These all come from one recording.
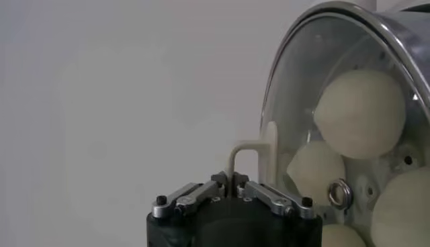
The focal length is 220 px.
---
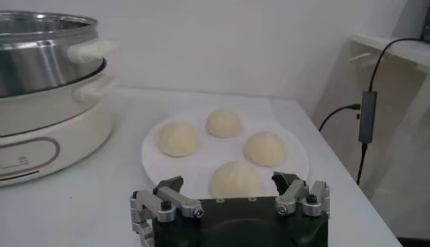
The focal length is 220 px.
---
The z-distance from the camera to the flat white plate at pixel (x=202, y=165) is 16.3 inches.
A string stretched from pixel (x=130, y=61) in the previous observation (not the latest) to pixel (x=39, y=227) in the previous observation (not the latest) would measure 16.7 inches.
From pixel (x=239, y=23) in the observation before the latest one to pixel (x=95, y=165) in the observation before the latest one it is 17.2 inches.
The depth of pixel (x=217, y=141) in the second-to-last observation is 19.1 inches.
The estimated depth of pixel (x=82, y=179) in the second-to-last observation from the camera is 19.1 inches.
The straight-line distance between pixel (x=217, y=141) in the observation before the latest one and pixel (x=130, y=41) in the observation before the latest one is 11.0 inches.
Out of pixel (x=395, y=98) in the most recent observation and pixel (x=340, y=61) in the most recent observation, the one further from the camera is pixel (x=340, y=61) in the most recent observation.
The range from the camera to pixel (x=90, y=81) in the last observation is 14.3 inches.
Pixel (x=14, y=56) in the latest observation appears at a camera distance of 10.7 inches.
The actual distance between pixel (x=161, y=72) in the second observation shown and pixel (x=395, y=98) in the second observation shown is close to 25.7 inches.
